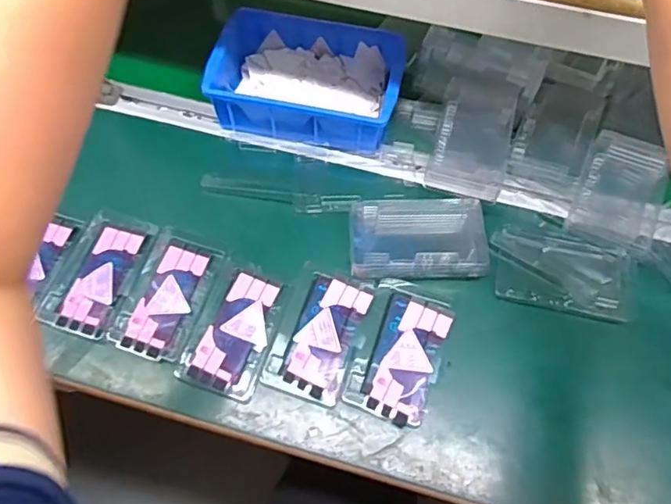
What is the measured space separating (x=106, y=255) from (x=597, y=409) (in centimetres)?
50.9

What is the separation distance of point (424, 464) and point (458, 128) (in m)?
0.344

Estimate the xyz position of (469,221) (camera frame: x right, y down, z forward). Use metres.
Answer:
(0.133, -0.030, 0.543)

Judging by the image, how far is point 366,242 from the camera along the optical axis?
1.791 ft

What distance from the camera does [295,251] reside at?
56.6 centimetres

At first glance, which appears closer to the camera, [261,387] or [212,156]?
[261,387]

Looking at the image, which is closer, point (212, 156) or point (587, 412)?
point (587, 412)

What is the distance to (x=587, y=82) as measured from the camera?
0.615 metres

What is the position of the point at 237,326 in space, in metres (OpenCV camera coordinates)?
(-0.093, 0.070, 0.519)

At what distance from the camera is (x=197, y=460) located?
108.7cm

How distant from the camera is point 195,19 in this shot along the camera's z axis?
0.963 metres

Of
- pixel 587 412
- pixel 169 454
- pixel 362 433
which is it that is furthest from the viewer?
pixel 169 454

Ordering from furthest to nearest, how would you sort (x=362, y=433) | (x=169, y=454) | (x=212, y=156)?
1. (x=169, y=454)
2. (x=212, y=156)
3. (x=362, y=433)

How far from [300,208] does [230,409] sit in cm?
21.4

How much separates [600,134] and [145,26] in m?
0.726

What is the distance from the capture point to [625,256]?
546 millimetres

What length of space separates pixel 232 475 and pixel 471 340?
0.773m

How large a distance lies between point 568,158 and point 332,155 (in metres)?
0.251

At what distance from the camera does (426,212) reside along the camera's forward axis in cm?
55.5

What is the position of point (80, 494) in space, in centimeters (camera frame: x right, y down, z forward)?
(-44.4, 42.1, 95.5)

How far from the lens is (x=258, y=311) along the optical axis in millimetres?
525

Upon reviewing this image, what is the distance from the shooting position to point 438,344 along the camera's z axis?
0.513m
